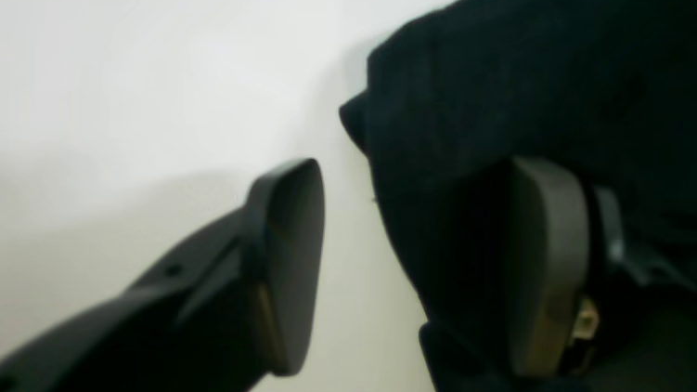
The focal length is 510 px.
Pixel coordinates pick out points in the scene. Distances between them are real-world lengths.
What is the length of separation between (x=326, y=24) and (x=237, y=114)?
4.6cm

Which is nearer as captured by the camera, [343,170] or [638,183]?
[638,183]

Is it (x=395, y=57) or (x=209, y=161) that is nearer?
(x=395, y=57)

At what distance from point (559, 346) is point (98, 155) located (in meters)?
0.187

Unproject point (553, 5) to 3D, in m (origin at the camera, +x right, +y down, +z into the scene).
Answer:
(0.046, -0.043, 0.111)

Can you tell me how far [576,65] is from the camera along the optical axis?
112mm

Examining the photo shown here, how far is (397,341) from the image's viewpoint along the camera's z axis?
175mm

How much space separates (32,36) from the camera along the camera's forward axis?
0.203 meters

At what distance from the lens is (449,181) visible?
124 millimetres

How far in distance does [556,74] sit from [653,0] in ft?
0.084

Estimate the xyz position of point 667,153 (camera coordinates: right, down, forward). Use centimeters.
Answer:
(7.7, -1.1, 11.3)

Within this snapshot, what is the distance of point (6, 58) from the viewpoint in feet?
0.687

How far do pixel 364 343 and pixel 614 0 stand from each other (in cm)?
13.4

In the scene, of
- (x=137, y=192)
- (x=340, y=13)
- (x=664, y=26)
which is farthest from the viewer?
(x=137, y=192)

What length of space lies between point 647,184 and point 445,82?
56 millimetres

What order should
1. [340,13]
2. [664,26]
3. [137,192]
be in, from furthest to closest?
[137,192], [340,13], [664,26]

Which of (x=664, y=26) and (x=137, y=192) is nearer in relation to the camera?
(x=664, y=26)

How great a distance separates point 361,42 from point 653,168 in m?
0.088

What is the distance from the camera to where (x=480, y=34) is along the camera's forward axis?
11.8 centimetres

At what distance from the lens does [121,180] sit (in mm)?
210

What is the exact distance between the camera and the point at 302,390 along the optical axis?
0.673 feet

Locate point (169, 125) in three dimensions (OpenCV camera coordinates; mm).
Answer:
(-63, -25, 194)

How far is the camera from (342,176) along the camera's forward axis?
16.6 cm
